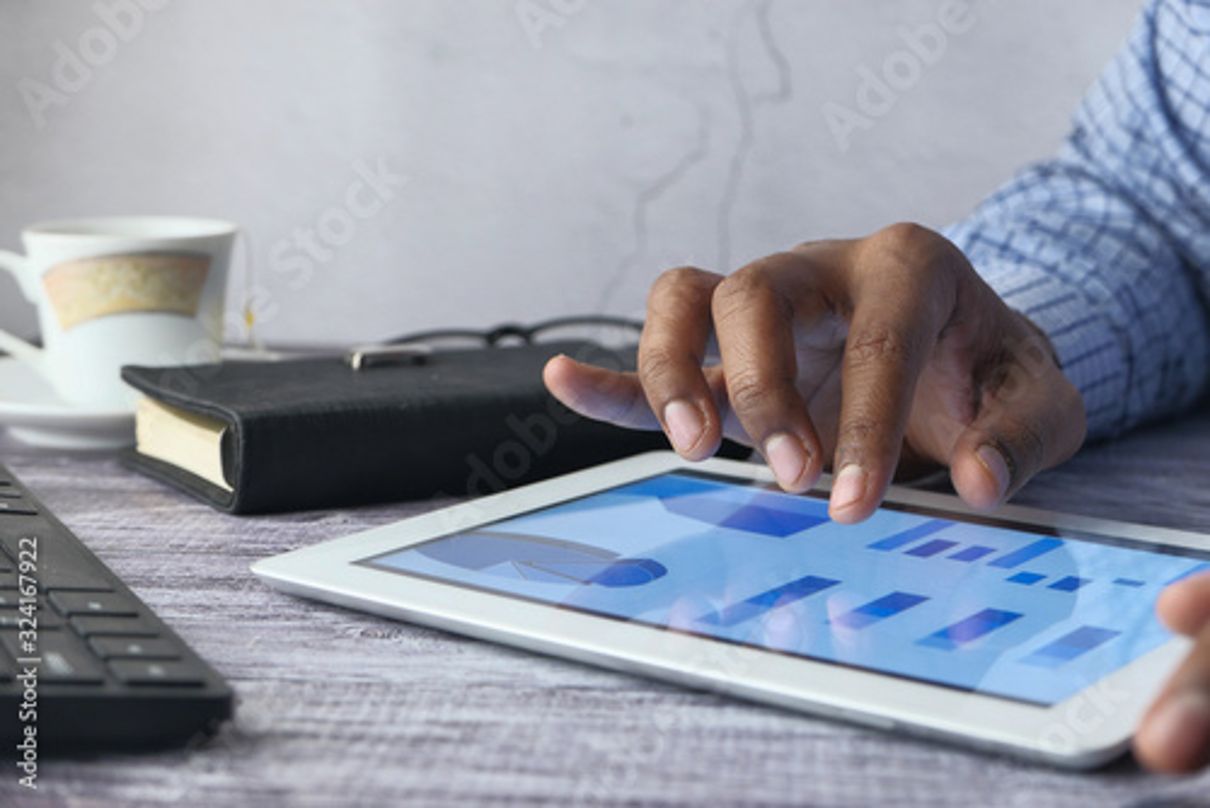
The depth of the black leather notebook at column 371, row 426 is 66.6 cm.
The distance between the lens and the spot at column 545, row 424 is 70.1 cm.
From where the picture was taken, the keyboard key at column 156, row 673 is about 46.9 cm away.
The estimated depth of the spot at column 669, row 618 from the camera is 52.4 cm.
By my estimate, the spot at column 773, row 400 is 58.2 cm from the camera.
